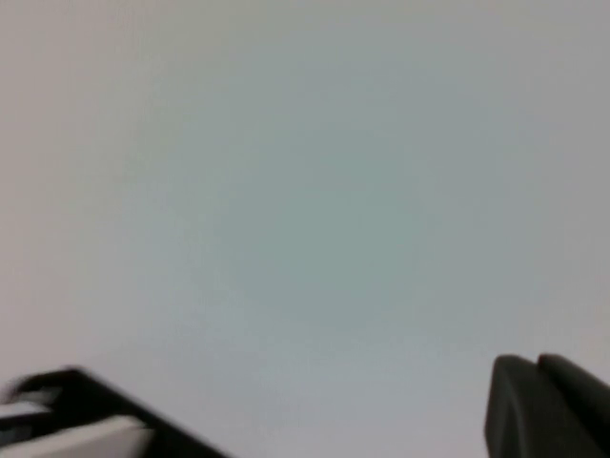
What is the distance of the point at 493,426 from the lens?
116mm

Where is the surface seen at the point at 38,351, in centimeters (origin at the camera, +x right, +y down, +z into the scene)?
(-26.0, 10.8, 57.3)

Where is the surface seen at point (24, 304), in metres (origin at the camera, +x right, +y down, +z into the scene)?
(-0.276, 0.063, 0.576)

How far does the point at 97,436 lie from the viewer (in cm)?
41.5

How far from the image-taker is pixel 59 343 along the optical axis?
0.57 meters

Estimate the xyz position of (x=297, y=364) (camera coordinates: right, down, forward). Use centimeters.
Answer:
(-0.5, 10.8, 51.0)

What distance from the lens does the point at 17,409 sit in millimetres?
429

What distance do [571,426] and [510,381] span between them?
1.8 centimetres

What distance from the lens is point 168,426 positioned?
480 millimetres

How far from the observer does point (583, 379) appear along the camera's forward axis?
0.10 metres

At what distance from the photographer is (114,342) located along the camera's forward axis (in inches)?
21.86

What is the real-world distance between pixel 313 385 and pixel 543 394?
0.43 metres

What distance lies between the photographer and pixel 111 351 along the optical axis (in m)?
0.56

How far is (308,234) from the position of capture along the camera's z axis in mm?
502
